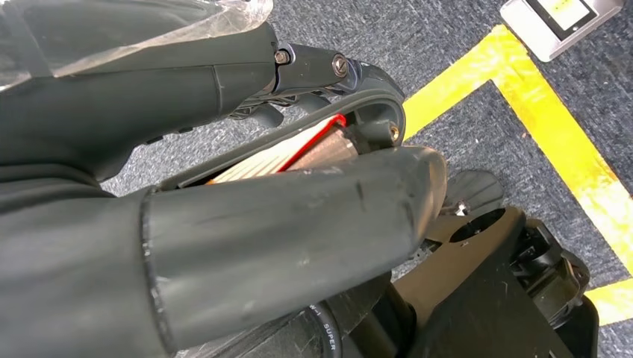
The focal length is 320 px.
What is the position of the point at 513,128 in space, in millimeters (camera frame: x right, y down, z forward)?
(354, -87, 577)

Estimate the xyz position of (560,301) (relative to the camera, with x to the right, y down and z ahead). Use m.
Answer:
(0.136, 0.070, 0.178)

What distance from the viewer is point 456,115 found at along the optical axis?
2.010 feet

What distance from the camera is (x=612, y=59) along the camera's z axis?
0.510 meters

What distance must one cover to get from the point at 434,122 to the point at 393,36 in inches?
7.53

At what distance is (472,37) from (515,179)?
0.890 feet

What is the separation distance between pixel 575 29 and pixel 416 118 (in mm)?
283

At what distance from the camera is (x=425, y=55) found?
62.2cm

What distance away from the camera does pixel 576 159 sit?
54.7 cm

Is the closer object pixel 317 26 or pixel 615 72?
pixel 615 72

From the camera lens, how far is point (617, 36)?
1.654 feet

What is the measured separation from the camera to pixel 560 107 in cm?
54.5

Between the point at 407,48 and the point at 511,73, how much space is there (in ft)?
0.637

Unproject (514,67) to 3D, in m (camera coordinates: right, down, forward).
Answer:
(0.347, -0.193, 0.563)

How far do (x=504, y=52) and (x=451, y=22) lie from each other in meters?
0.110

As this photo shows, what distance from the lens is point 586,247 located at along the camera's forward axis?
0.559 metres

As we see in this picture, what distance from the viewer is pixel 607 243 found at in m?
0.547

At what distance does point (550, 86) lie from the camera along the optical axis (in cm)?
54.6

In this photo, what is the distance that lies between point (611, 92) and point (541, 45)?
131 millimetres
